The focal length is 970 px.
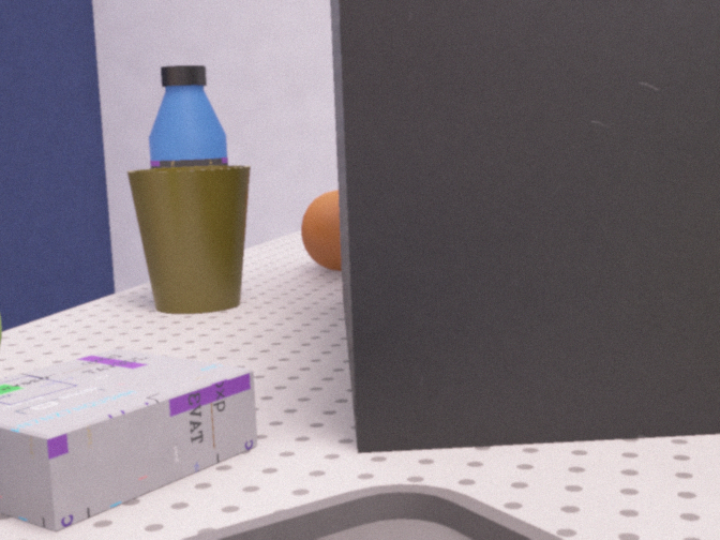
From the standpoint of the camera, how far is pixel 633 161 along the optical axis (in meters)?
0.311

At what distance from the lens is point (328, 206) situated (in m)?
0.706

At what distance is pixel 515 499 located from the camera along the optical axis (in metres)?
0.277

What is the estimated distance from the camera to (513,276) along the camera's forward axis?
316 mm

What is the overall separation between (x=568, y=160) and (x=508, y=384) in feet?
0.249

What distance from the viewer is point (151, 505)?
285 mm

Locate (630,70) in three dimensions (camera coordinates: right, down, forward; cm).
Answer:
(8.6, -6.4, 30.7)

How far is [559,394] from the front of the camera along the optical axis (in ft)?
1.056

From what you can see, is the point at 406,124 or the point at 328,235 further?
the point at 328,235

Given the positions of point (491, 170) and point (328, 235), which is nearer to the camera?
point (491, 170)

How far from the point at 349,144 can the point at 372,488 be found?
0.358ft

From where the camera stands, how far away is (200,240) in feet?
1.877

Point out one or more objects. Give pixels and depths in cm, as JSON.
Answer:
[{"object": "cup", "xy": [193, 235], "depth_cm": 57.0}, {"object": "box", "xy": [81, 434], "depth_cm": 27.3}]

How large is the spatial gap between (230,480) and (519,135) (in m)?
0.142

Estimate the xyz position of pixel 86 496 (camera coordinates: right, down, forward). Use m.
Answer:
(-0.077, 0.064, 0.275)

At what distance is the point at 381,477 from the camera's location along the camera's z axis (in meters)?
0.300

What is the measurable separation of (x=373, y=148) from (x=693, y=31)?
0.108m
